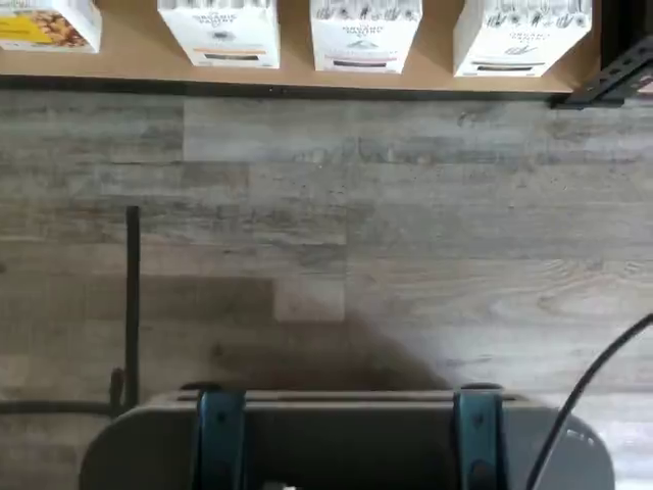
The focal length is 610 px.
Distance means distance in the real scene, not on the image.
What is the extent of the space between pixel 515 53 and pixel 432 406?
1.458 ft

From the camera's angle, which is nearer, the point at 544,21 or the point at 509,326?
the point at 544,21

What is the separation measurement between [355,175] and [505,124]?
239 millimetres

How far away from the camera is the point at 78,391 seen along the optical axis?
919mm

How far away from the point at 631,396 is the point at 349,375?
0.418 meters

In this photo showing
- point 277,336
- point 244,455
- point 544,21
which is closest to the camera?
point 244,455

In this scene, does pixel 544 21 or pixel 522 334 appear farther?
pixel 522 334

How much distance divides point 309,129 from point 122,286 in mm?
366

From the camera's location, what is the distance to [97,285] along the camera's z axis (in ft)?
3.028

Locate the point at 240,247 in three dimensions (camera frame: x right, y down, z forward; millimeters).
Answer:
(-143, -13, 923)

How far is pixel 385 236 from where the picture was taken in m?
0.922

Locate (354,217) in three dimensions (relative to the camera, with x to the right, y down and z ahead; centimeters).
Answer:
(2.9, -5.8, 92.3)

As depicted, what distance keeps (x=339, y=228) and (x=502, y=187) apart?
253 millimetres

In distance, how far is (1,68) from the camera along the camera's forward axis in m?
0.860

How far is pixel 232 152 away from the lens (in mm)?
929

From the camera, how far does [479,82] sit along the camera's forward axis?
2.820 feet

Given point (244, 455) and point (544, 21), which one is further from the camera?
point (544, 21)

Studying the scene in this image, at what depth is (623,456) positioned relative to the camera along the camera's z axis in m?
0.915

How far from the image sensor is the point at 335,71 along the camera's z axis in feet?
2.820

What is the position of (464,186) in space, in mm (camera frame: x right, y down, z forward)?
(195, -105, 926)

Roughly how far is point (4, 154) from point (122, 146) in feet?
0.581

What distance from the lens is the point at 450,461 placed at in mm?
581

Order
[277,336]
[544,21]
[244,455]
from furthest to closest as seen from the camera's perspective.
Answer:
[277,336] → [544,21] → [244,455]
